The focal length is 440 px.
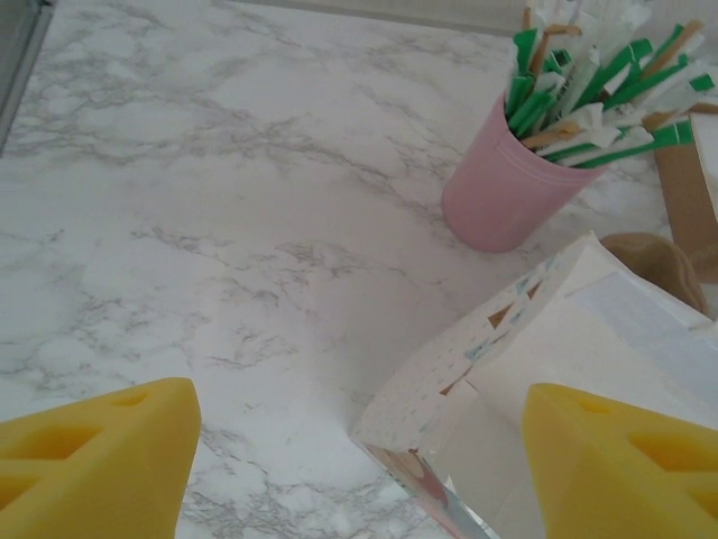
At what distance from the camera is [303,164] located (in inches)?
18.77

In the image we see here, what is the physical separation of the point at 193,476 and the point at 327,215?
27.0 cm

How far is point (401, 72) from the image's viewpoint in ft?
1.772

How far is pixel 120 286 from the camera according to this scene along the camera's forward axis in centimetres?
40.6

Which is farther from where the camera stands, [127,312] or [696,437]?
[127,312]

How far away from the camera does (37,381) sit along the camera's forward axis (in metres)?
0.370

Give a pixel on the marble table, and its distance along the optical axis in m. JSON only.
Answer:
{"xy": [224, 202], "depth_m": 0.449}

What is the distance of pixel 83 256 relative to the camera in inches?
16.21

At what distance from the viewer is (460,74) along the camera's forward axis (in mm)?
551

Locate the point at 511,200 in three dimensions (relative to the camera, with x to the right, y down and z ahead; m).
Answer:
(0.133, -0.059, 0.378)

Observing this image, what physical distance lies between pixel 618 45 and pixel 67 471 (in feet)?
1.195

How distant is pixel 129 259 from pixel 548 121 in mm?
380

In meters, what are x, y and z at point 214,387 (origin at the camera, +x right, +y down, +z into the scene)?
(-0.126, 0.106, 0.386)

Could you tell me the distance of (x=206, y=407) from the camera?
0.380 metres

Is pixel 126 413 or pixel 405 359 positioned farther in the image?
pixel 405 359

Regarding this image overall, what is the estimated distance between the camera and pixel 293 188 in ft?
1.526

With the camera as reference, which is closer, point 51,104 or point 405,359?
point 405,359

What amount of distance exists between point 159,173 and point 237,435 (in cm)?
27.3
